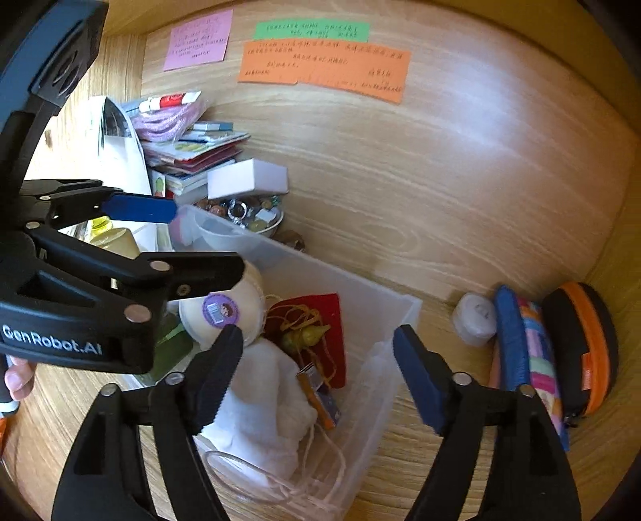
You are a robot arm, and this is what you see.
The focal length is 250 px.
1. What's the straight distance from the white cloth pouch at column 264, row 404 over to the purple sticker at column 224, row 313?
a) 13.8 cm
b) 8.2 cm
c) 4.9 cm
b
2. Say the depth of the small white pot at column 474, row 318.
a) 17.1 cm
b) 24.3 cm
b
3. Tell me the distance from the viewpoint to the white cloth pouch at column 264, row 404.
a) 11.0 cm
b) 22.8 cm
a
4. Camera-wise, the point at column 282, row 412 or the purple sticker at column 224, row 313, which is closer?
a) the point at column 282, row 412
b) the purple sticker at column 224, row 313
a
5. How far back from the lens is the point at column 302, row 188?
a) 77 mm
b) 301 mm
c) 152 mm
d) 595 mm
b
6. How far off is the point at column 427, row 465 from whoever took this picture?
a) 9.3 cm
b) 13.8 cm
b
